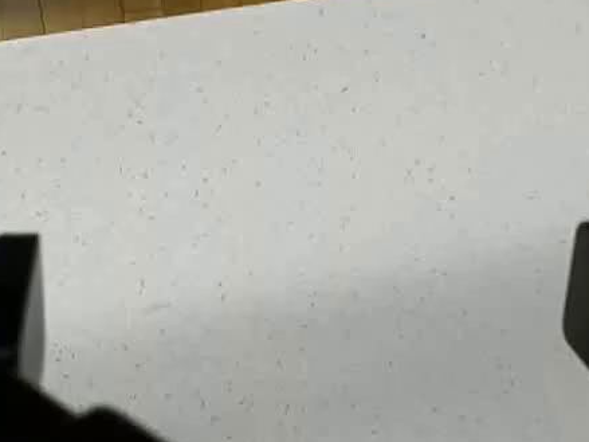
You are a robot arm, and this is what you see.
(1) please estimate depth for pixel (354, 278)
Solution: I'd say 23.2 inches.
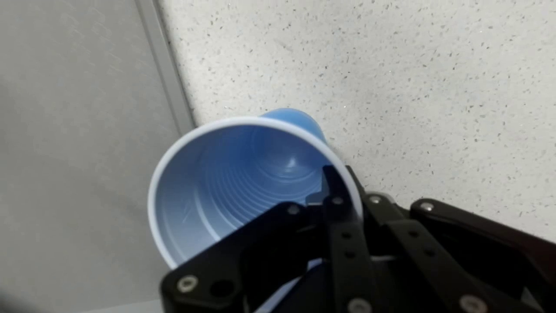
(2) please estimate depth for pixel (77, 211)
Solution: I'd say 12.2 inches.
